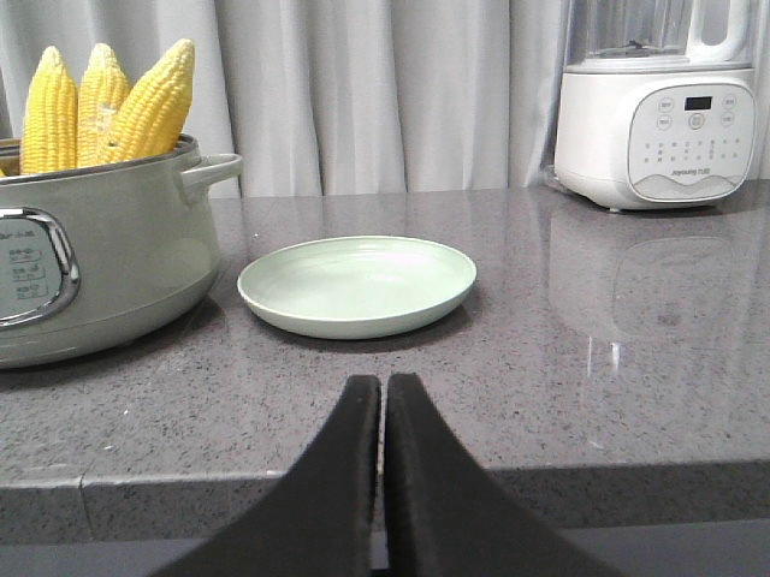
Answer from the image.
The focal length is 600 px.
Question: does the cream plate fall within 0.19 meters of gripper tips
Answer yes or no.
Answer: No.

Question: Quick one: fingertip distance to the pot?
Answer: 0.328 meters.

